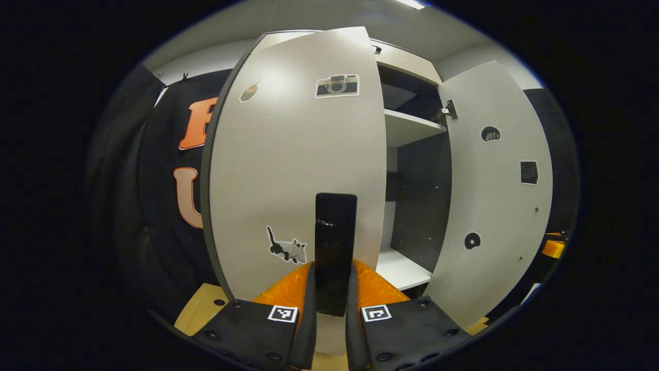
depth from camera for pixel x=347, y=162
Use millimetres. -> 163 mm
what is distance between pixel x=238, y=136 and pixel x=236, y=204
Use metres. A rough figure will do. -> 0.11 m
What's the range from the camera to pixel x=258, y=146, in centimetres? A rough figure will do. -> 20 cm
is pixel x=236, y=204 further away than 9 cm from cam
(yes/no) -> yes
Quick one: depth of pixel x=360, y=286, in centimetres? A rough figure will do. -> 9 cm
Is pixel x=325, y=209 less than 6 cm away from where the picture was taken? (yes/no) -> no
